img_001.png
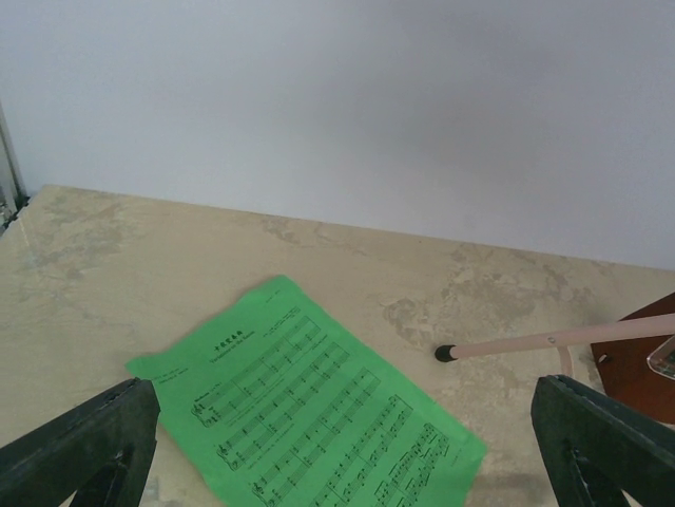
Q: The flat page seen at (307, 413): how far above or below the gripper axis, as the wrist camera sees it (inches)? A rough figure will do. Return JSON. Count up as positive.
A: {"up_in": -9}
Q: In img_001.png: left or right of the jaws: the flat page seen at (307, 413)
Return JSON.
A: {"result": "left"}
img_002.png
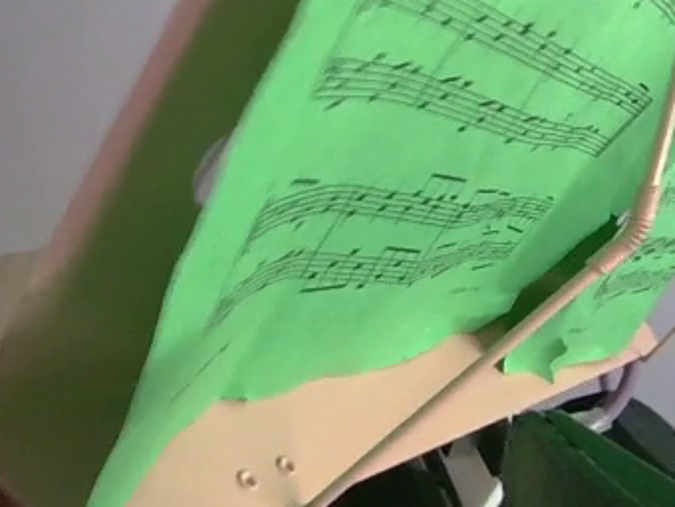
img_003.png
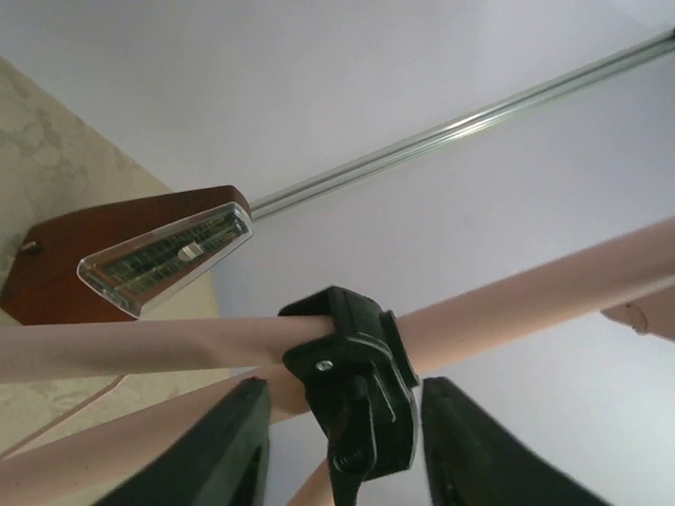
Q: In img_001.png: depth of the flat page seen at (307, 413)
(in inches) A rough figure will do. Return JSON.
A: {"result_in": 15}
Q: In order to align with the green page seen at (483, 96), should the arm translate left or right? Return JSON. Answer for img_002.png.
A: {"result": "right"}
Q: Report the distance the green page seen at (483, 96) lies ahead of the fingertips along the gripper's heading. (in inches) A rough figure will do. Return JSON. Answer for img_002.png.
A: {"result_in": 4}
